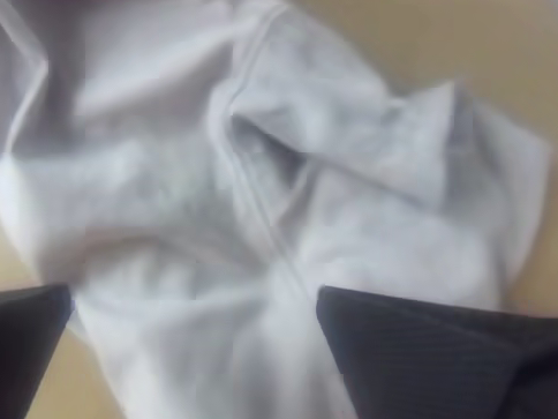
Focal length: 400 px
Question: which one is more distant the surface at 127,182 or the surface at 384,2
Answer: The surface at 384,2.

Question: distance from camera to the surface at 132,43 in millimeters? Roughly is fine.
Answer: Approximately 140 mm.

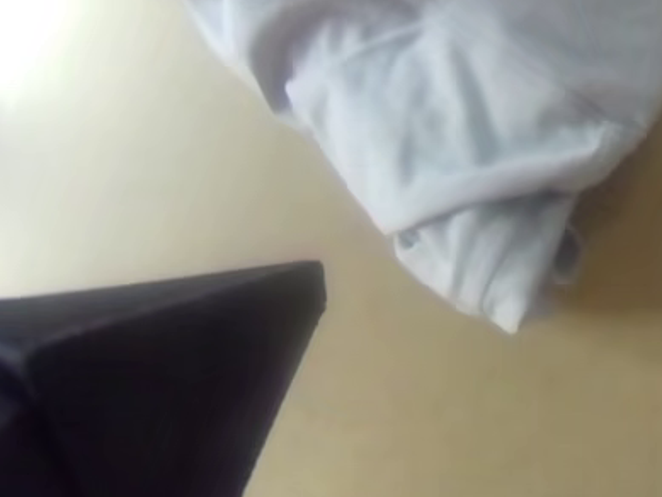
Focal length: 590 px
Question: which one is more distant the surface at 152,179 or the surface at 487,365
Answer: The surface at 152,179.

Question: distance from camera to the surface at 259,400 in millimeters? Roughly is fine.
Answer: Approximately 92 mm.

